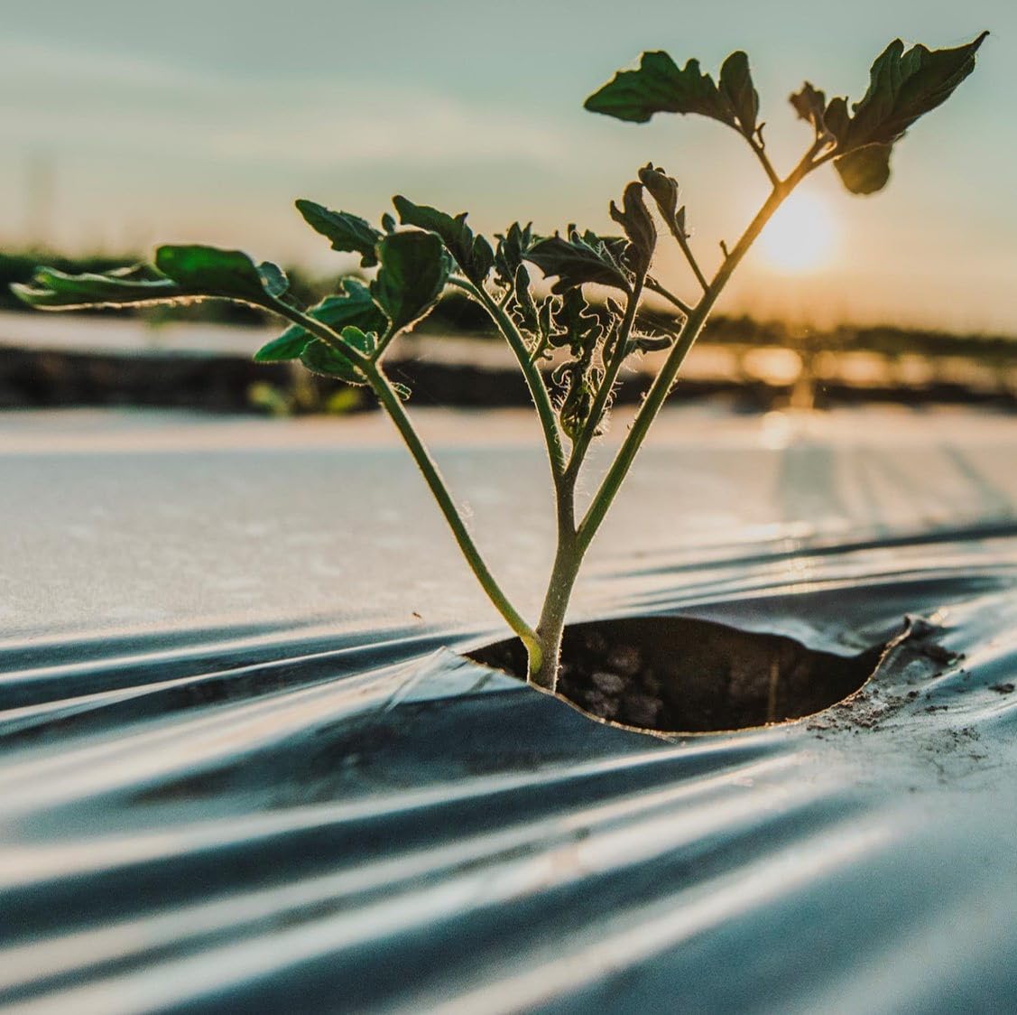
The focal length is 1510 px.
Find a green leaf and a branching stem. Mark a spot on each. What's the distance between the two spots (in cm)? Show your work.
Green leaf: pixel (161, 281), depth ≈ 33.6 cm
Branching stem: pixel (679, 356), depth ≈ 37.0 cm
Offset across the image ≈ 12.0 cm
Depth offset = 37.0 - 33.6 = 3.4 cm
Distance = √(offset across the image² + depth offset²) = √(12.0² + 3.4²) = 12.5 cm
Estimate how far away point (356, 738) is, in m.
0.359
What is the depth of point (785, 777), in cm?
35.8
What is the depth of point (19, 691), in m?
0.385
